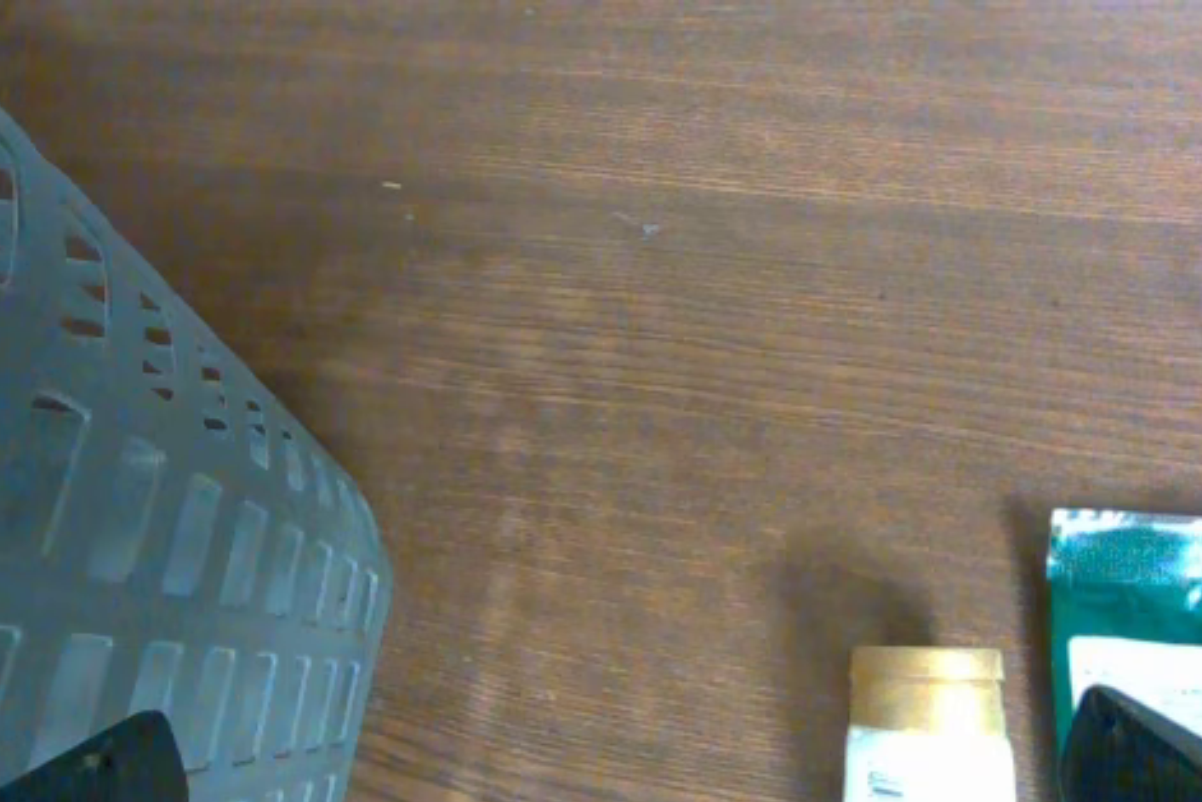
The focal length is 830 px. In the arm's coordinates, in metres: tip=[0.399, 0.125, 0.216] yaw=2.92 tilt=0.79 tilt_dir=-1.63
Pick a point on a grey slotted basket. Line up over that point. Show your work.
Grey slotted basket: pixel (82, 545)
Where the gripper would land: (697, 742)
Offset right in the picture ≈ -0.099 m
Offset up in the picture ≈ 0.033 m
Picture right, in the arm's axes = (cos(yaw), sin(yaw)) = (cos(2.92), sin(2.92)) = (-0.976, 0.220)
Picture up, in the arm's axes = (-sin(yaw), cos(yaw)) = (-0.220, -0.976)
Move = offset right · picture right + offset up · picture up = -0.099 · (-0.976, 0.220) + 0.033 · (-0.220, -0.976) = (0.089, -0.054) m
Goal = tip + move = (0.399, 0.125) + (0.089, -0.054) = (0.488, 0.071) m
Distance to move = √(0.089² + (-0.054)²) = 0.104 m
Lined up before the move (within 0.02 m)? 0.104 ≥ 0.02, so no
